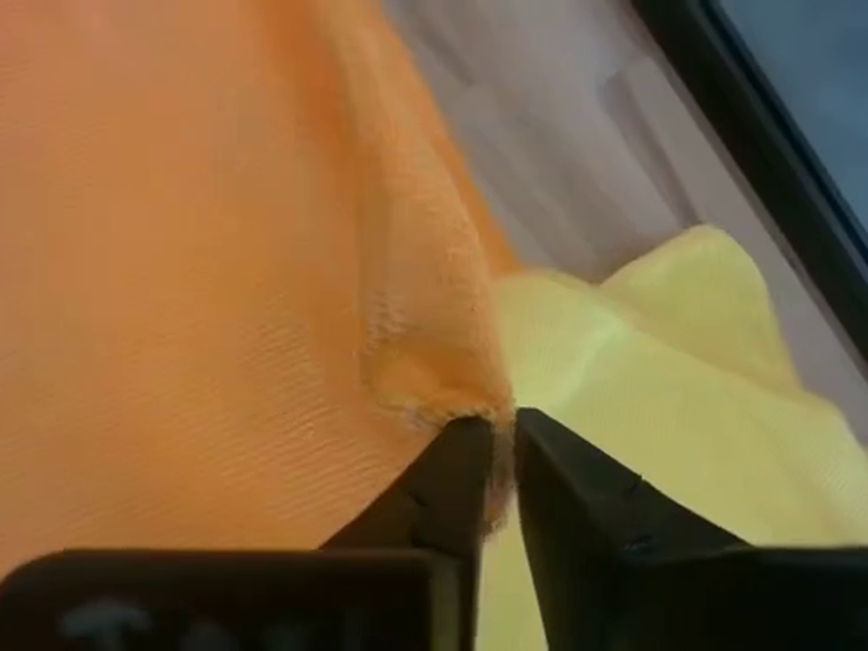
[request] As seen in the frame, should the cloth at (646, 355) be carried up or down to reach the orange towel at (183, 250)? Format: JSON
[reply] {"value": "up"}
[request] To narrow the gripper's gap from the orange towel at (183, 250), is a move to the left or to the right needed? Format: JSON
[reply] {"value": "left"}
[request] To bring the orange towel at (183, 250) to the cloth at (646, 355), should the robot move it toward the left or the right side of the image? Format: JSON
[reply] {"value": "right"}
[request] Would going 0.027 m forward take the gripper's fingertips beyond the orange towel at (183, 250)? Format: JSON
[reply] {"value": false}
